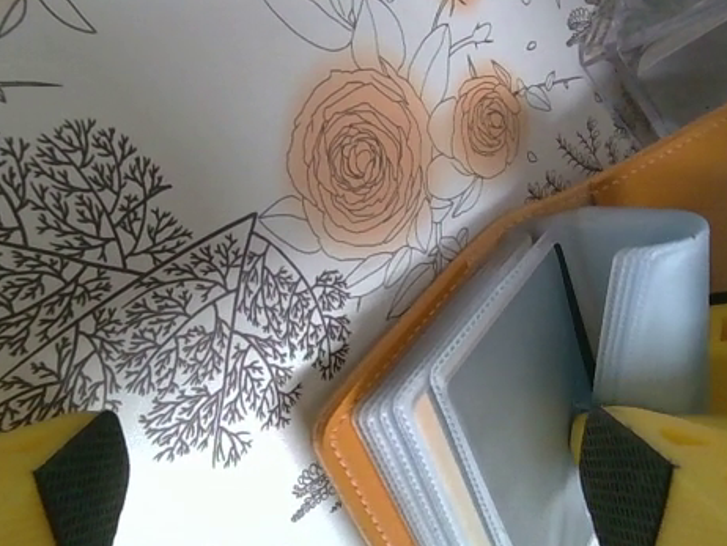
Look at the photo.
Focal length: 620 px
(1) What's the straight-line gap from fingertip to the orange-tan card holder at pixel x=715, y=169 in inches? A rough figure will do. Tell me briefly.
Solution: Around 5in to the orange-tan card holder.
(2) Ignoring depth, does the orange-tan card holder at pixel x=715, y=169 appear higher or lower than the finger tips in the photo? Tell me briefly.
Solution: In the photo, the orange-tan card holder at pixel x=715, y=169 appears higher than the finger tips.
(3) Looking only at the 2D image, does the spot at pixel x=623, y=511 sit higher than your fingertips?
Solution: No.
